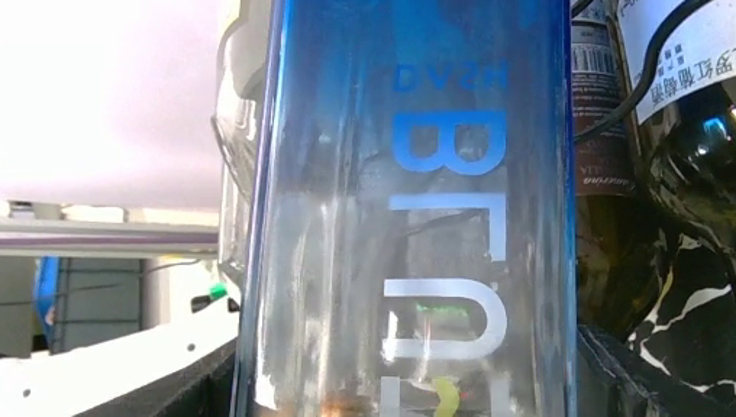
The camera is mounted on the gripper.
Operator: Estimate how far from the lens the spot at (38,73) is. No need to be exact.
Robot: 61 centimetres.
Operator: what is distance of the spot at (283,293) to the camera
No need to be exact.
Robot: 10 centimetres.
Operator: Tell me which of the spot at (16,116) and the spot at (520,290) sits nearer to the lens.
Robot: The spot at (520,290).
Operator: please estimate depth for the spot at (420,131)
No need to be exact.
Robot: 11 centimetres.
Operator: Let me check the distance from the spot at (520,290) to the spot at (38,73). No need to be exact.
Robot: 61 centimetres.
